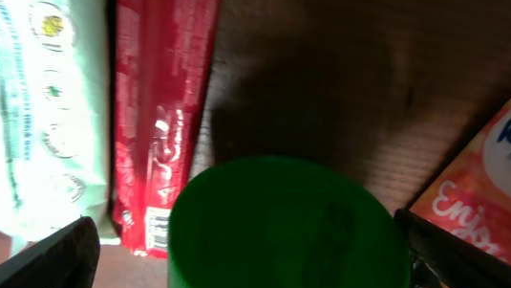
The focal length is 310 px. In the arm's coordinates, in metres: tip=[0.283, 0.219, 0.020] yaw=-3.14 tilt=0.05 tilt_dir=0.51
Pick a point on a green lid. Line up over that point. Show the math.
Green lid: pixel (284, 232)
Going straight down, the gripper lands at: (241, 178)
Offset right in the picture ≈ 0.013 m
Offset up in the picture ≈ 0.012 m (measured in the arm's xy plane; from this camera angle, the point appears below the landing spot)
Picture right, in the arm's axes = (cos(yaw), sin(yaw)) = (cos(-3.14), sin(-3.14)) = (-1.000, -0.002)
Picture up, in the arm's axes = (-sin(yaw), cos(yaw)) = (0.002, -1.000)
Move = offset right × picture right + offset up × picture up = 0.013 × (-1.000, -0.002) + 0.012 × (0.002, -1.000) = (-0.013, -0.012) m
Goal = tip + move = (0.283, 0.219) + (-0.013, -0.012) = (0.270, 0.207) m
Length of the move = √((-0.013)² + (-0.012)²) = 0.018 m
Lined up to begin with (within 0.02 m)? 0.018 < 0.02, so yes
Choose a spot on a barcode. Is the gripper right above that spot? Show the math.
Barcode: pixel (157, 214)
Going straight down, the gripper lands at: (241, 178)
Offset right in the picture ≈ -0.032 m
Offset up in the picture ≈ -0.010 m
Picture right, in the arm's axes = (cos(yaw), sin(yaw)) = (cos(-3.14), sin(-3.14)) = (-1.000, -0.002)
Picture up, in the arm's axes = (-sin(yaw), cos(yaw)) = (0.002, -1.000)
Move = offset right × picture right + offset up × picture up = -0.032 × (-1.000, -0.002) + (-0.010) × (0.002, -1.000) = (0.032, 0.010) m
Goal = tip + move = (0.283, 0.219) + (0.032, 0.010) = (0.315, 0.229) m
Length of the move = √(0.032² + 0.010²) = 0.034 m
Lined up (within 0.02 m)? 0.034 ≥ 0.02, so no
